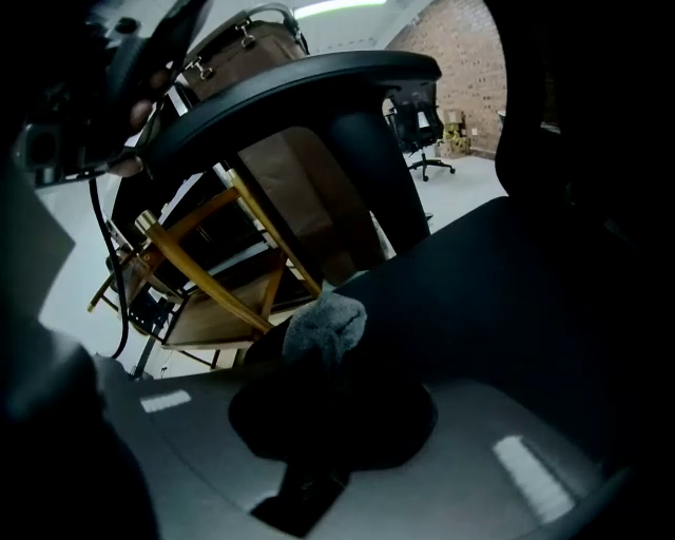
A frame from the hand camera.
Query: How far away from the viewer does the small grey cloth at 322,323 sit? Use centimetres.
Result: The depth is 10.8 cm.
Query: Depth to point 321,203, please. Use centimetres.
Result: Somewhere near 45.6 cm.
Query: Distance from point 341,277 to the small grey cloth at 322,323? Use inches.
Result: Best guess: 21.2 in.
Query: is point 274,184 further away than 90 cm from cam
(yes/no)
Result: no
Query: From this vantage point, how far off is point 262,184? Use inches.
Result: 14.5 in from the camera.
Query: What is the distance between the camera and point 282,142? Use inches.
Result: It's 12.7 in away.
